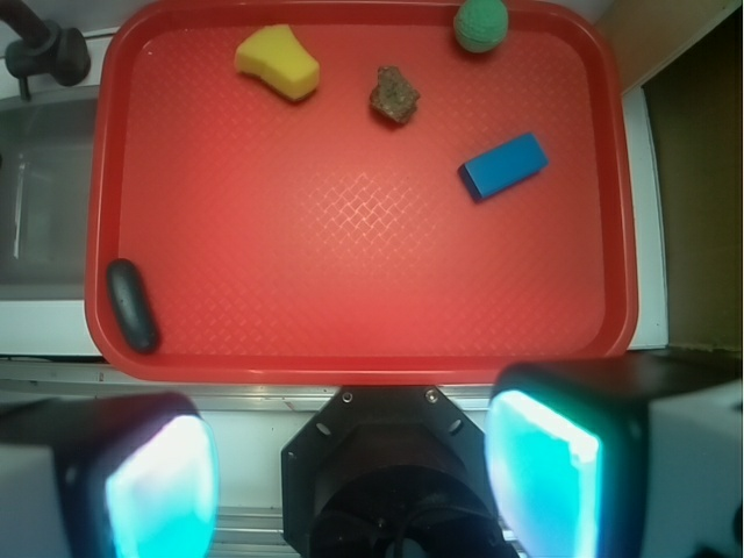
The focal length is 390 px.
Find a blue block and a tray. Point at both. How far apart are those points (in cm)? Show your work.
Blue block: pixel (502, 164), depth ≈ 28.4 cm
Tray: pixel (350, 266), depth ≈ 28.8 cm
Offset in the image plane ≈ 13.8 cm
Depth offset = 28.8 - 28.4 = 0.4 cm
Straight-line distance = √(offset in the image plane² + depth offset²) = √(13.8² + 0.4²) = 13.8 cm
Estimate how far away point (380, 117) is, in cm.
29.6
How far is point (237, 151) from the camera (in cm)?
29.0
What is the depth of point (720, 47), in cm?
22.8
